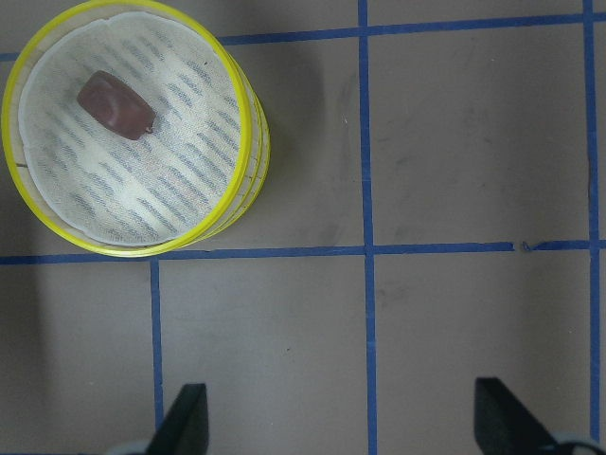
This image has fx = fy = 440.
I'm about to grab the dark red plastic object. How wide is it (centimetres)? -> It measures about 4 centimetres.
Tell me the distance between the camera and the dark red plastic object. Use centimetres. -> It's 37 centimetres away.
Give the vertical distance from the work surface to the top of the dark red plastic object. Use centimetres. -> It reaches 13 centimetres.
